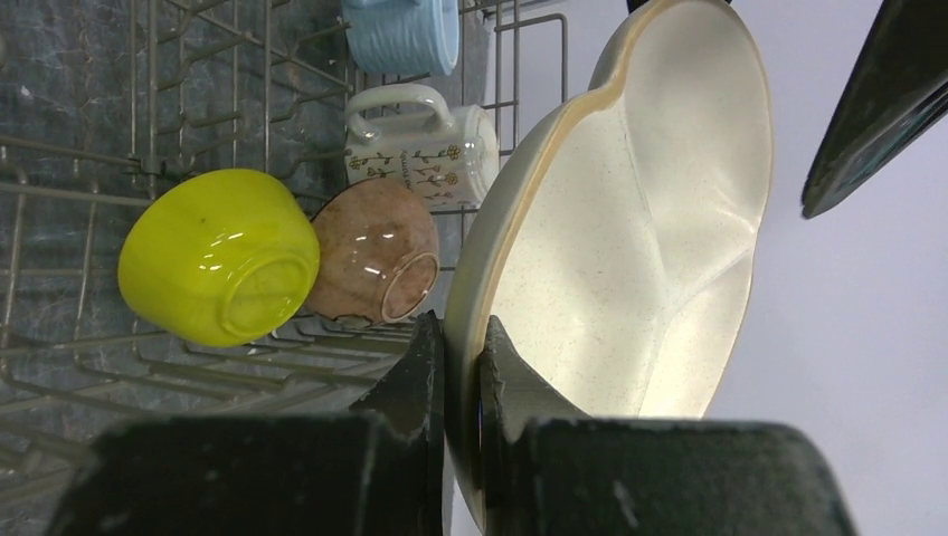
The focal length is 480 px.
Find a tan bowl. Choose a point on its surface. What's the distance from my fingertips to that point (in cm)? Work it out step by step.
Where the fingertips would meet: pixel (466, 324), depth ~ 15.0 cm
Tan bowl: pixel (373, 226), depth ~ 34.5 cm
Forward = object depth - fingertip depth = 34.5 - 15.0 = 19.5 cm
Right of the fingertips ~ -6.8 cm
Down from the fingertips ~ -4.8 cm
Total distance = sqrt(forward**2 + right**2 + down**2) = sqrt(19.5**2 + (-6.8)**2 + (-4.8)**2) = 21.2 cm
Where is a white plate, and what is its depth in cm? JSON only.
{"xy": [607, 256], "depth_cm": 17.3}
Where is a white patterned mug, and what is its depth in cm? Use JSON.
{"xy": [433, 150], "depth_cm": 39.9}
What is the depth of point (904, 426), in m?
0.52
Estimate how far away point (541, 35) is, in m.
0.78
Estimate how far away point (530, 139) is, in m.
0.12
